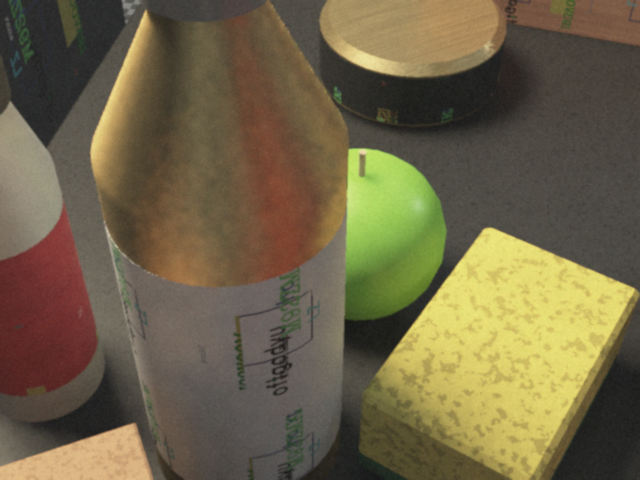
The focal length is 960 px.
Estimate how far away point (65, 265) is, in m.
0.291
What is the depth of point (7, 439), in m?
0.320
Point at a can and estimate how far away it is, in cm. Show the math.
Pixel: (411, 58)
Edges: (319, 64), (500, 64)
Size in pixels = 500 - 319 = 181 px
Actual size ≈ 8.2 cm
Depth = focal length · actual size / size in pixels = 960 · 8.2 / 181 = 43.5 cm
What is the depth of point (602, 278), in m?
0.318
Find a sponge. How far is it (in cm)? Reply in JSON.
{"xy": [495, 368], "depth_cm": 29.3}
